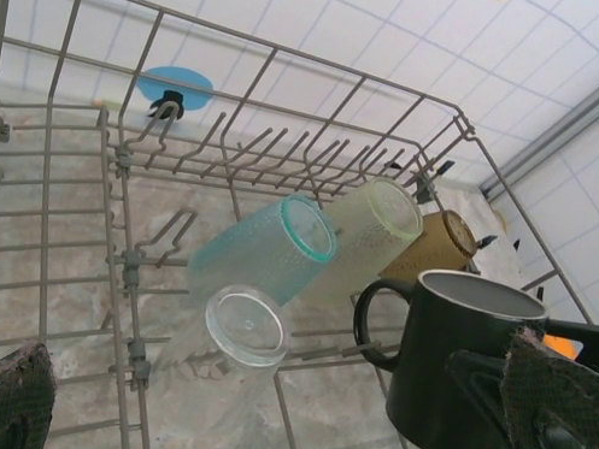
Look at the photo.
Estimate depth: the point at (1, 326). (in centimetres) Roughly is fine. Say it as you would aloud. Thirty-two centimetres
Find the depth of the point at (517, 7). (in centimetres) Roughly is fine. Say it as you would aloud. Fifty-eight centimetres
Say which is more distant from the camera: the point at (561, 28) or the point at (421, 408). The point at (561, 28)
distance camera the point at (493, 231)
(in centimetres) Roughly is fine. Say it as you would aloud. Eighty centimetres
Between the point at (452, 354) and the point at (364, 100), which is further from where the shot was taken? The point at (364, 100)
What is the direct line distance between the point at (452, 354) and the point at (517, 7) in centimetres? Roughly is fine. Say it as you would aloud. Forty-eight centimetres
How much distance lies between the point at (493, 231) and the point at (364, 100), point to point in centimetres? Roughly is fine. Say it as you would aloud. Thirty-three centimetres
